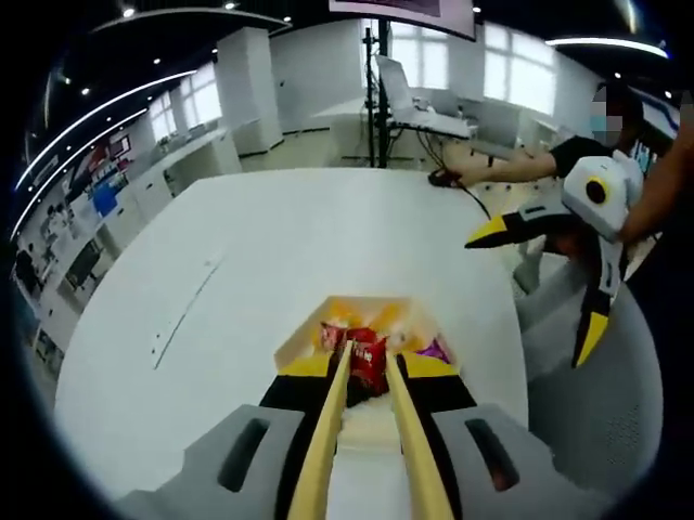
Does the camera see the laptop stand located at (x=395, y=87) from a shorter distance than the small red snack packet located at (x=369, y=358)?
Nope
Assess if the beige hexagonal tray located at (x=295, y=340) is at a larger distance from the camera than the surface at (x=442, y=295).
Nope
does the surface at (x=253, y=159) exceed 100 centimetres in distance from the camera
Yep
